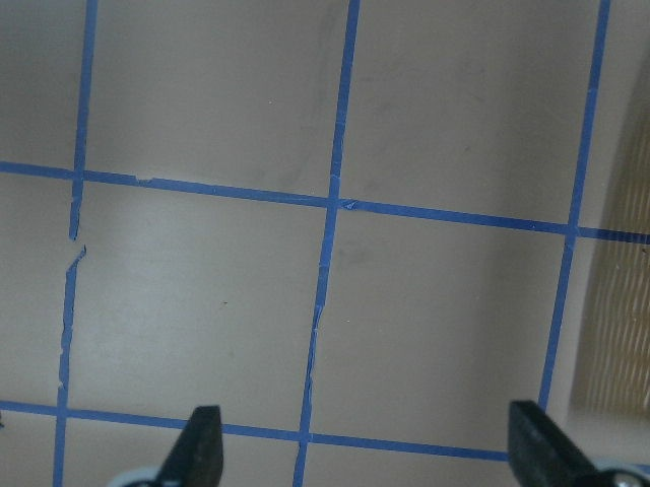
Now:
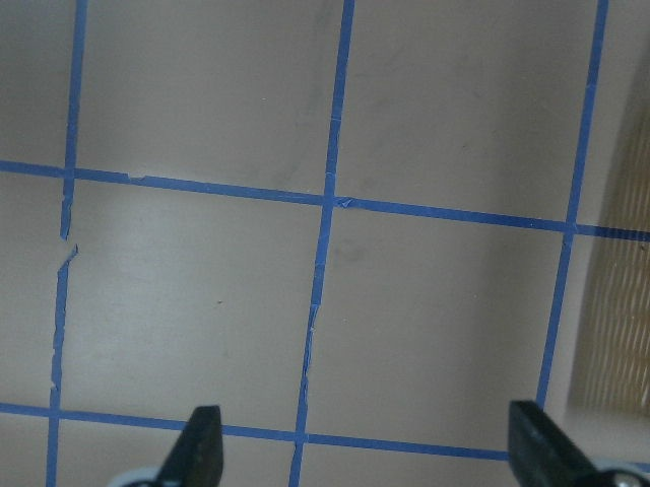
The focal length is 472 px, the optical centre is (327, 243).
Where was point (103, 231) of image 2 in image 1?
[110, 232]
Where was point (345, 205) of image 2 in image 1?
[349, 207]
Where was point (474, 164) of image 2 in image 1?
[477, 167]
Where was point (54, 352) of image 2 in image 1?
[62, 351]
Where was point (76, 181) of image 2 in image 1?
[85, 183]
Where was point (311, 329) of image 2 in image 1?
[315, 330]
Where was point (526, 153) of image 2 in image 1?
[528, 156]
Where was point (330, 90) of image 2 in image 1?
[335, 94]
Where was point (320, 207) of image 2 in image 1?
[325, 209]
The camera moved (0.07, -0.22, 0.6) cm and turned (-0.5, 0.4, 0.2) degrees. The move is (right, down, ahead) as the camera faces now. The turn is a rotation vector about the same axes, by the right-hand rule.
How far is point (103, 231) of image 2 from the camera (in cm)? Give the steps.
Match in image 1: (110, 232)
Lens distortion: small
Without the rotation = (110, 232) rotated by (0.5, -0.4, -0.2) degrees = (106, 229)
Parallax in x = 106 - 103 = 3 px, too small to triangulate
Depth ~ 45.1 cm
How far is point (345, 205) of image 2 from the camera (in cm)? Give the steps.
Match in image 1: (349, 207)
Lens distortion: small
Without the rotation = (349, 207) rotated by (0.5, -0.4, -0.2) degrees = (346, 203)
Parallax in y = 203 - 205 = -2 px, too small to triangulate
Depth ~ 45.3 cm
